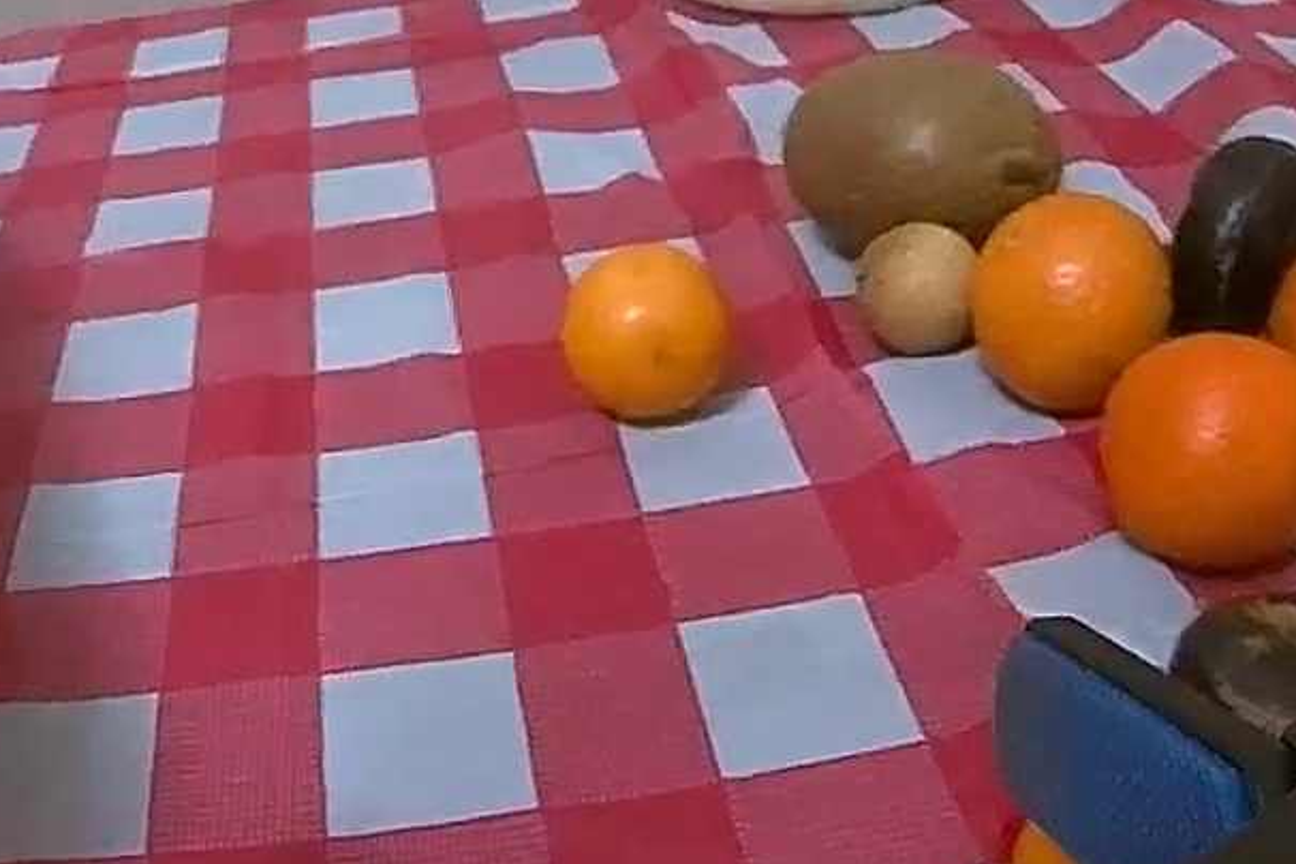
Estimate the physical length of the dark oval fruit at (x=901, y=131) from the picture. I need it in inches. 2.2in.
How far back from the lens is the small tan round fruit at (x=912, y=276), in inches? 11.3in.
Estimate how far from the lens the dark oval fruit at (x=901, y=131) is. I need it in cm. 30.6cm.
